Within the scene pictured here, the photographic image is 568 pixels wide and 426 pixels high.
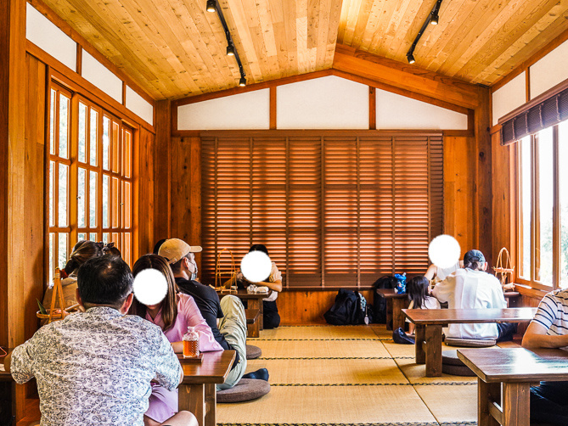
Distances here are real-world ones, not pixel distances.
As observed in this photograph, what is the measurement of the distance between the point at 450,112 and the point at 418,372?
13.5 ft

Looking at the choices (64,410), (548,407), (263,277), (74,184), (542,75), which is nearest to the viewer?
(64,410)

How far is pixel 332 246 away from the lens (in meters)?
7.53

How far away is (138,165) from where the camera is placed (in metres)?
6.82

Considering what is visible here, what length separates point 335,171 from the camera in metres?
7.53

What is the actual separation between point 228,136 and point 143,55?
200 centimetres

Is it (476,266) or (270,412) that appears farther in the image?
(476,266)

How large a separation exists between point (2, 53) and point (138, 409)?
2.47m

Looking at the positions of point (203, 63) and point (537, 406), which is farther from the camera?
point (203, 63)

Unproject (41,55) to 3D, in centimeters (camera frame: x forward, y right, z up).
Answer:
(416, -169, 110)

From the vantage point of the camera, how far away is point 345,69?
7429mm

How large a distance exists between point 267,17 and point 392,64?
2469 mm

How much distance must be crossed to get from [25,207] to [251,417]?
195 cm

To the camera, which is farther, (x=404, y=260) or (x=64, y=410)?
(x=404, y=260)

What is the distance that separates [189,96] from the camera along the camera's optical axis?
300 inches

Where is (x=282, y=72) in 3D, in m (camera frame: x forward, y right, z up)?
(7.33, -0.01, 1.77)

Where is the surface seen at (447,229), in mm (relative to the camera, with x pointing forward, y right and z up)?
(7448, 2138, -218)

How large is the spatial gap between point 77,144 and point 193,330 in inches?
100

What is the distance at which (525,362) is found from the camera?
2748mm

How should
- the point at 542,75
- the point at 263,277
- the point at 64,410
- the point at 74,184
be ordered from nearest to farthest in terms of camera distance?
1. the point at 64,410
2. the point at 74,184
3. the point at 542,75
4. the point at 263,277

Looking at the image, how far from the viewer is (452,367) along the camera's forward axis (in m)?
4.44

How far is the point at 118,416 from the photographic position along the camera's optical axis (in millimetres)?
1856

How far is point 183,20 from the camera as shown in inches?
198
